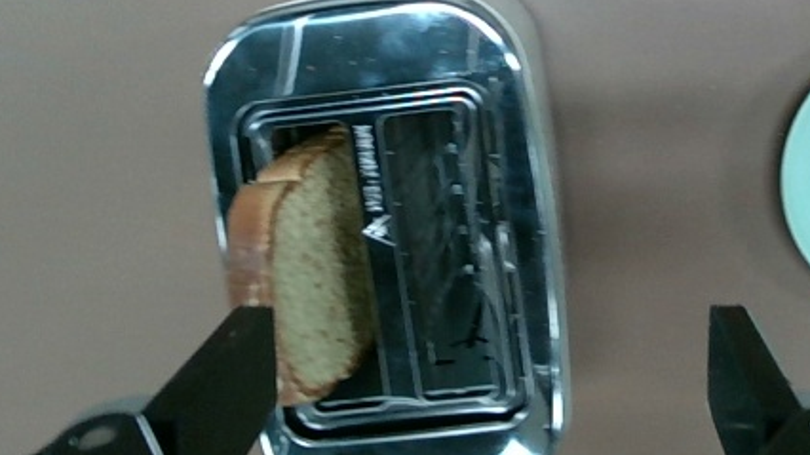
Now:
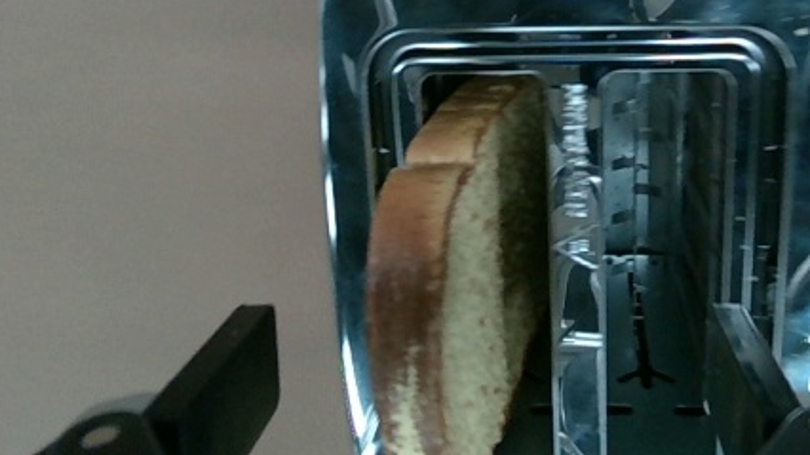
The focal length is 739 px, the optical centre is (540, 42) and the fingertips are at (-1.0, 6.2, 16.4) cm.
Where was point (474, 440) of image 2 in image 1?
[313, 362]
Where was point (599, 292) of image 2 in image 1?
[398, 261]
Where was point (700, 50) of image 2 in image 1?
[439, 97]
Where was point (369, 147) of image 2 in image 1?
[240, 179]
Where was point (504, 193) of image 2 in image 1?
[339, 206]
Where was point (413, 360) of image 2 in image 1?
[254, 294]
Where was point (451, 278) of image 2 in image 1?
[281, 247]
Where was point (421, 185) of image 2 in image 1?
[258, 191]
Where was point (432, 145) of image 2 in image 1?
[273, 171]
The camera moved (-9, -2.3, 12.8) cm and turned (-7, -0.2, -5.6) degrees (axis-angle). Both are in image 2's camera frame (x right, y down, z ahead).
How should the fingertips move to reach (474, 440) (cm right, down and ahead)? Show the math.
Same point in image 1: (313, 362)
Lens distortion: small
With the camera's turn undone = (313, 362) rotated by (7, 0.2, 5.6) degrees = (301, 237)
Disparity in y = 237 - 440 = -203 px
Pixels from centre = 237 - 42 = 195 px
Depth = (focal length × move down - pixels from centre × move ahead) / disparity = (739 × (-2.3) - 195 × 12.8) / (-203) = (-1699.7 - 2496) / (-203) = -4195.7 / (-203) = 20.7 cm
Right of the camera = (x - centre x) × depth / focal length = (474 - 540) × 20.7 / 739 = -1.8 cm
Down from the camera = (y - centre y) × depth / focal length = (440 - 42) × 20.7 / 739 = 11.1 cm
Offset = (right, down, depth) - fingertips = (-1.8, 11.1, 20.7) - (-1.0, 6.2, 16.4) = (-0.8, 4.9, 4.3) cm
Between the fingers? no
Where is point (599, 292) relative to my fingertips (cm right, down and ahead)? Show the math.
Same point in image 1: (398, 261)
Lens distortion: small
With the camera's turn undone = (398, 261) rotated by (7, 0.2, 5.6) degrees = (389, 152)
Disparity in x = 389 - 599 = -210 px
Pixels from centre = 389 - 540 = -151 px
Depth = (focal length × move right - pixels from centre × move ahead) / disparity = (739 × (-9) - (-151) × 12.8) / (-210) = (-6651 - (-1932.8)) / (-210) = -4718.2 / (-210) = 22.5 cm
Right of the camera = (x - centre x) × depth / focal length = (599 - 540) × 22.5 / 739 = 1.8 cm
Down from the camera = (y - centre y) × depth / focal length = (292 - 42) × 22.5 / 739 = 7.6 cm
Offset = (right, down, depth) - fingertips = (1.8, 7.6, 22.5) - (-1.0, 6.2, 16.4) = (2.8, 1.4, 6.1) cm
Between the fingers? no
